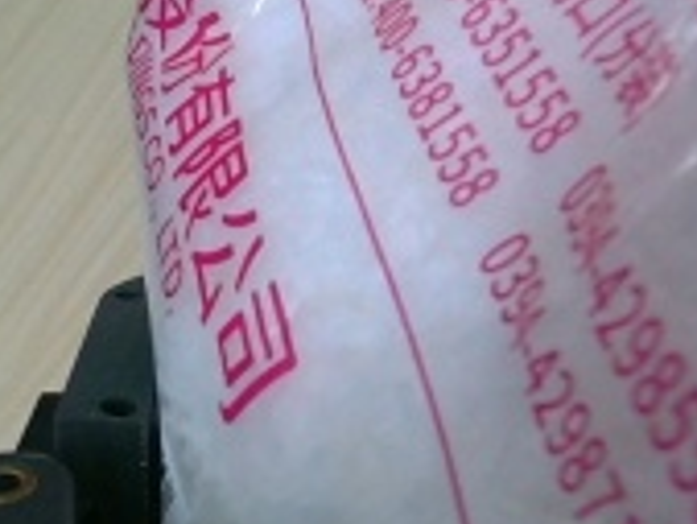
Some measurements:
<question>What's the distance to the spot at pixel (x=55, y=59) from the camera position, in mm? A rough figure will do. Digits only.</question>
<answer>315</answer>
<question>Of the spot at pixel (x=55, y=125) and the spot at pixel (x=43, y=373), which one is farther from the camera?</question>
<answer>spot at pixel (x=55, y=125)</answer>
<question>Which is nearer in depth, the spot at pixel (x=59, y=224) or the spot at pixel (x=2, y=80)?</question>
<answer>spot at pixel (x=59, y=224)</answer>
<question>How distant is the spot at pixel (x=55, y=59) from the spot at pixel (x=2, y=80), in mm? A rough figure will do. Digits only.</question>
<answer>26</answer>
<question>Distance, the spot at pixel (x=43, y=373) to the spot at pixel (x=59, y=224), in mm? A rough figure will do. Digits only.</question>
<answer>51</answer>
